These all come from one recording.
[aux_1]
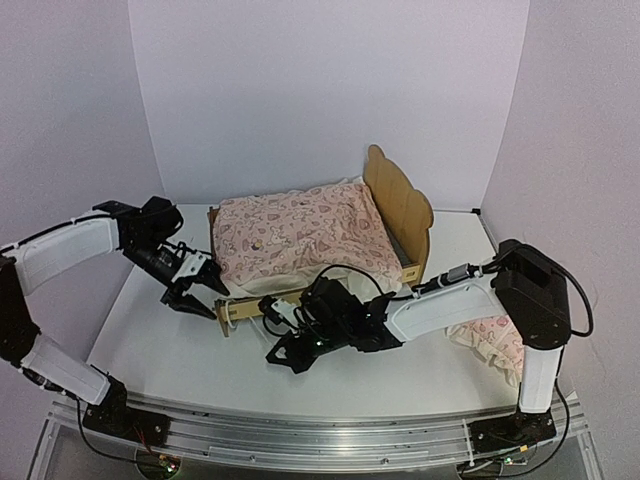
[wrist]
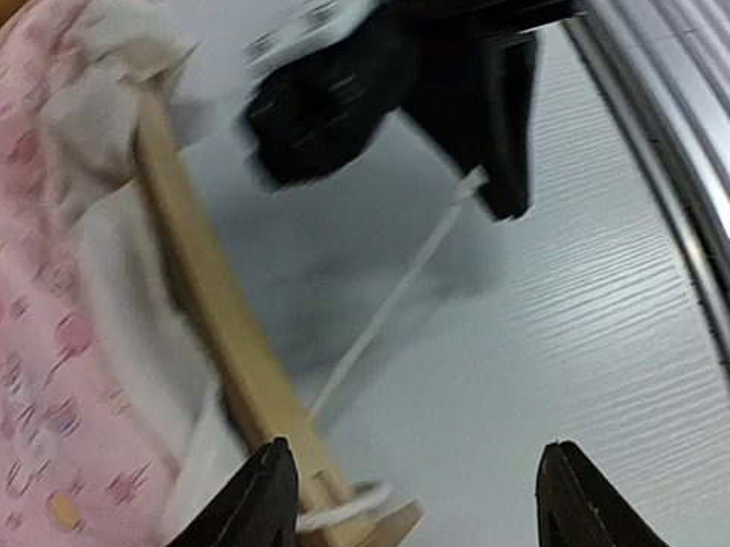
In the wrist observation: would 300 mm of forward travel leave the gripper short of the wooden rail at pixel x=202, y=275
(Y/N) N
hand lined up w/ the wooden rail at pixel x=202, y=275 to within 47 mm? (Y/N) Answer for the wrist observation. N
